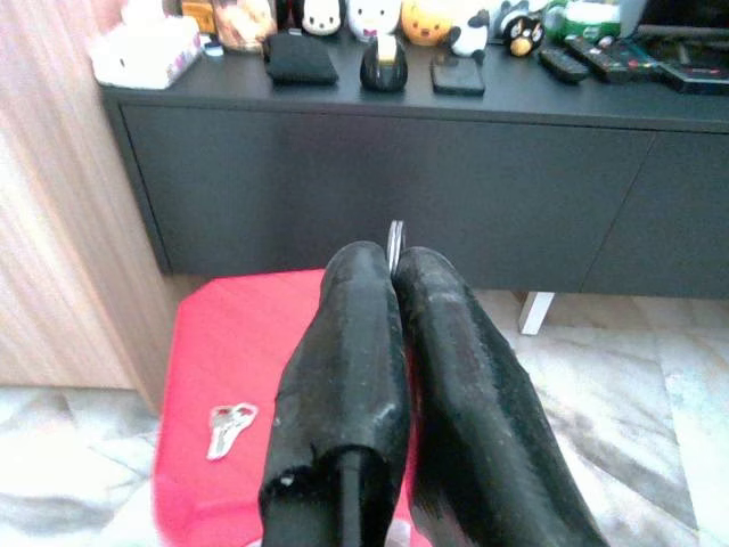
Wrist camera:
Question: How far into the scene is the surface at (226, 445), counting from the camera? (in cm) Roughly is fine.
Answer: Close to 39 centimeters.

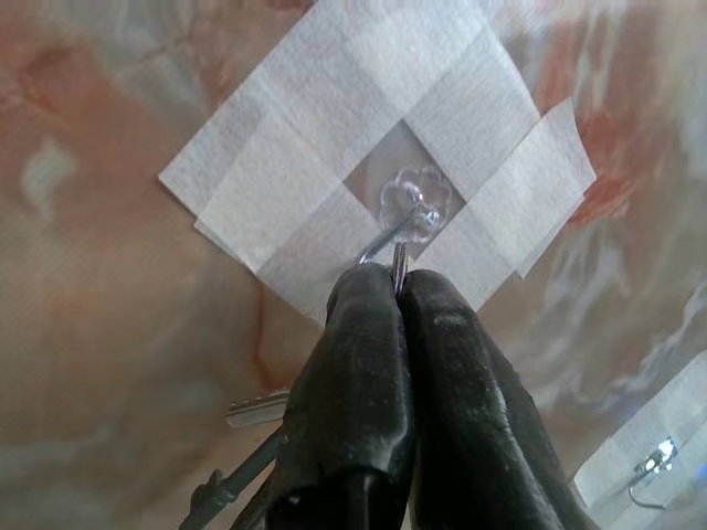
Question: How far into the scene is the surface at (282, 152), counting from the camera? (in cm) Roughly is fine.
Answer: Close to 11 centimeters.

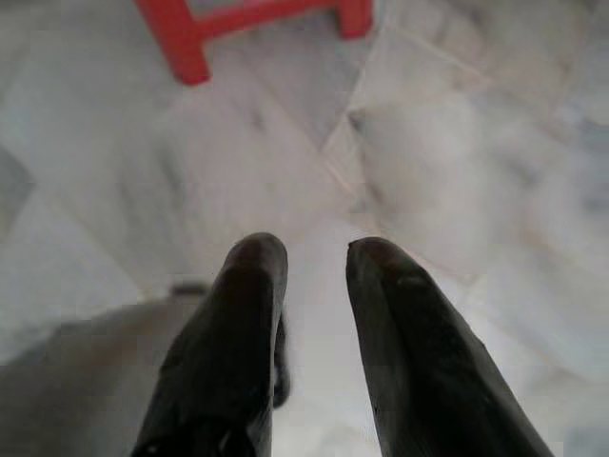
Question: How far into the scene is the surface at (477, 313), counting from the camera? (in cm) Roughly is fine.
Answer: Close to 62 centimeters.

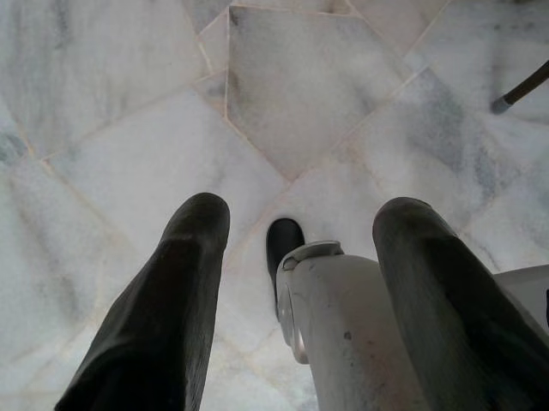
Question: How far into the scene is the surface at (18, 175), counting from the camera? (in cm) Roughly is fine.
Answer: Close to 65 centimeters.

